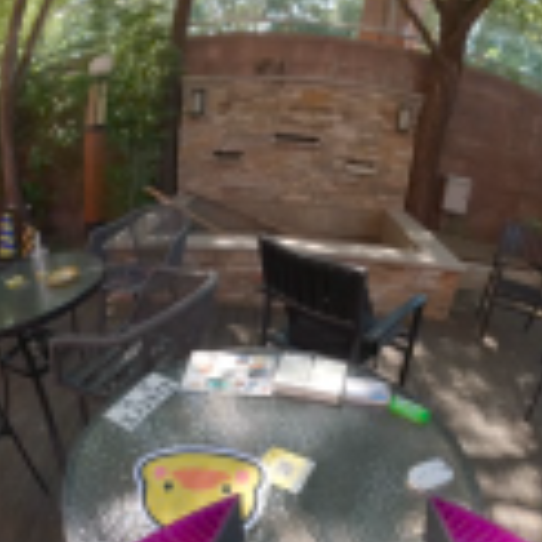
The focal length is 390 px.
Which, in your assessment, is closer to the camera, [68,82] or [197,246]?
[197,246]

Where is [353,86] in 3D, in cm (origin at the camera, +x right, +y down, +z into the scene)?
(79.4, -207.9, 387.5)

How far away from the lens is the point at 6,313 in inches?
46.04

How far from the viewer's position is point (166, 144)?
4.033m

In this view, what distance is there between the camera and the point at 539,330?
8.909ft

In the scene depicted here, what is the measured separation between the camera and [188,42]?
387.5 centimetres

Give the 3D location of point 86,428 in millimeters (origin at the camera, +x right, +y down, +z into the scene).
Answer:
(-393, 294, 687)

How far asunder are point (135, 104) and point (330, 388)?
3.593 metres

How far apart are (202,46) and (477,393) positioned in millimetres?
4397

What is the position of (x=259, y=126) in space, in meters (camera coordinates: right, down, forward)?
(-0.169, -1.613, 4.106)

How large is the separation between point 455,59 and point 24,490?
194.78 inches

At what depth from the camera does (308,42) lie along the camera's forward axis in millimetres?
3828

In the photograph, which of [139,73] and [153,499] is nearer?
[153,499]

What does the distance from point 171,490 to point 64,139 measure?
420.1cm

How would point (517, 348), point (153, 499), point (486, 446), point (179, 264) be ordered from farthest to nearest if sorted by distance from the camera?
1. point (517, 348)
2. point (179, 264)
3. point (486, 446)
4. point (153, 499)

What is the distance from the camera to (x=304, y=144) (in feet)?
13.631

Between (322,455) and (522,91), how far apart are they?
200.36 inches

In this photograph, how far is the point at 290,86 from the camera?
154.41 inches

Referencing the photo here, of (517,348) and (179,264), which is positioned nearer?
(179,264)

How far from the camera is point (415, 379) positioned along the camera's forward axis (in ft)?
6.730

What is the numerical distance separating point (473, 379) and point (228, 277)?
5.803ft

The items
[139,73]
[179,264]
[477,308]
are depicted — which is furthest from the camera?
[139,73]

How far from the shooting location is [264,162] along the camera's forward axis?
4.263 meters
